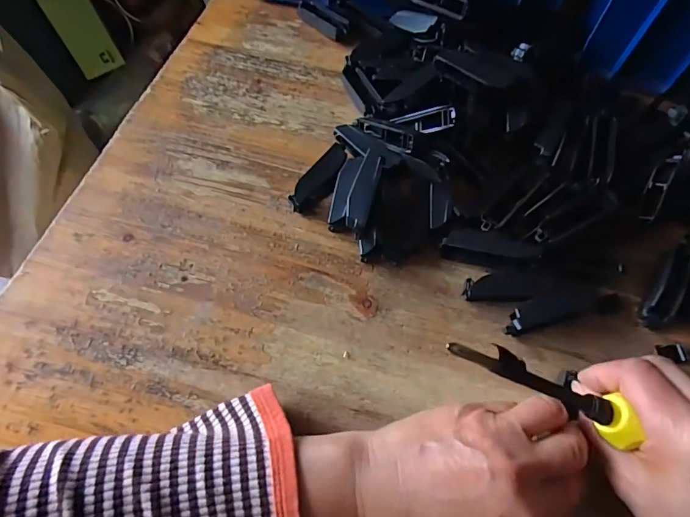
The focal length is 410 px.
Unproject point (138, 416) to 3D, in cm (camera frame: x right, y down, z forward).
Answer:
(-13.4, 10.2, 26.5)

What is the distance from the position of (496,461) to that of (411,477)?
0.136 ft

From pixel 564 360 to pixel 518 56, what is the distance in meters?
0.262

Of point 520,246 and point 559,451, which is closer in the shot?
point 559,451

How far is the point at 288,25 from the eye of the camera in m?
0.449

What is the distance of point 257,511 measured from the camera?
199 mm

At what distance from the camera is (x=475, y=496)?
0.623 feet

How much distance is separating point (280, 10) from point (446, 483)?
481 mm

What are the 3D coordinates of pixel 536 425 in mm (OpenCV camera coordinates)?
(96, 84, 205)

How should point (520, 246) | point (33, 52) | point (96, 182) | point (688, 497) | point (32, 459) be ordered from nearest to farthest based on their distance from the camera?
point (688, 497), point (32, 459), point (520, 246), point (96, 182), point (33, 52)

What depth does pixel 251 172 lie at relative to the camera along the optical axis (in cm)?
35.5

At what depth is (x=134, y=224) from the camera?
33.0 cm

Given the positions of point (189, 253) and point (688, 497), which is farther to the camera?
point (189, 253)

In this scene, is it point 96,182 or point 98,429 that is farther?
point 96,182

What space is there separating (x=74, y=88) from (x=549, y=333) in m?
1.165

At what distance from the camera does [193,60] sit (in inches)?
16.47

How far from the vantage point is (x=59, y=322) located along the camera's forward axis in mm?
293

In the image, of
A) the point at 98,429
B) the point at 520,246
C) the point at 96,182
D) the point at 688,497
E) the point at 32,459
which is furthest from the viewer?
the point at 96,182

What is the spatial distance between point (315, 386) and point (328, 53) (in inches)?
13.30

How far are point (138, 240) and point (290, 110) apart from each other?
0.181 m

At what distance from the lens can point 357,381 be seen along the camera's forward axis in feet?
0.914

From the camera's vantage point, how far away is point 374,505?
0.201m

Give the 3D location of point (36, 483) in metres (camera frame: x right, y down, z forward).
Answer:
(-0.146, 0.107, 0.195)
